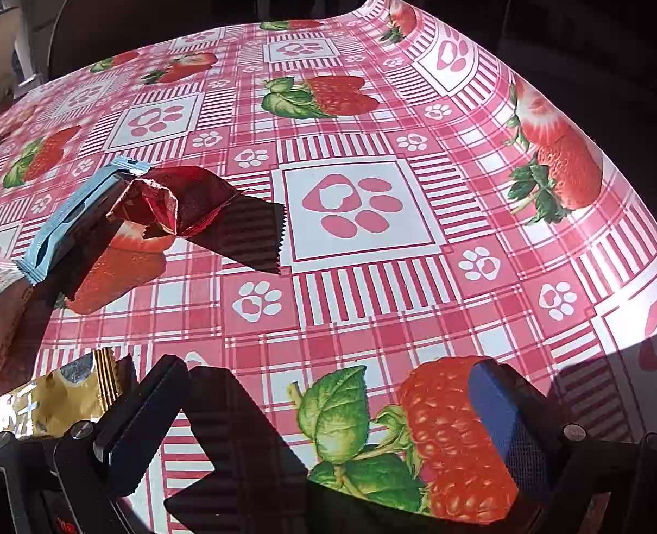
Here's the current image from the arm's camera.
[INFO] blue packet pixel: <73, 218>
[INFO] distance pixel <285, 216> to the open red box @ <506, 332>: Not in frame
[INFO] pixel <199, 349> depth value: 117 mm
